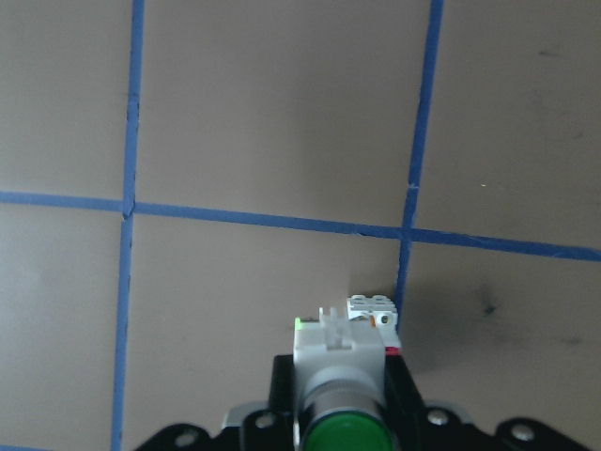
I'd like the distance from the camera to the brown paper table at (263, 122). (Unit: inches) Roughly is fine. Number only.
14
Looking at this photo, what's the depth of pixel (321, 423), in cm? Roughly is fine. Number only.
12
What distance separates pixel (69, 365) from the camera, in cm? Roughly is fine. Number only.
39
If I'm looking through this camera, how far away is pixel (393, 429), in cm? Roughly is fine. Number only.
13
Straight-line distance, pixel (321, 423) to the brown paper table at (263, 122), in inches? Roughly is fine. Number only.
11
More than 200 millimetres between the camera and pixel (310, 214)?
Yes.
